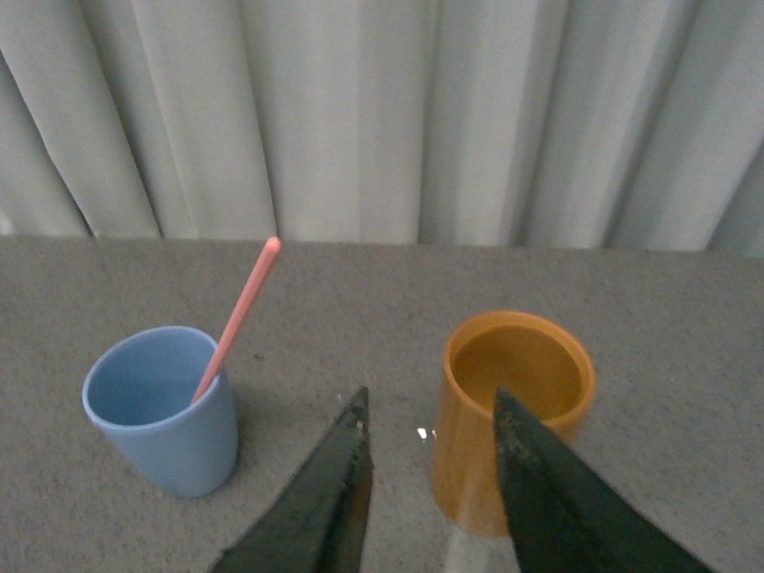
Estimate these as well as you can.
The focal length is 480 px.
Side to side, the width of the cup located at (139, 388) is about 7.5 cm.
From one end to the other, the cup located at (139, 388) is roughly 11.7 cm.
The camera sees the cup located at (139, 388) at a depth of 31.2 cm.
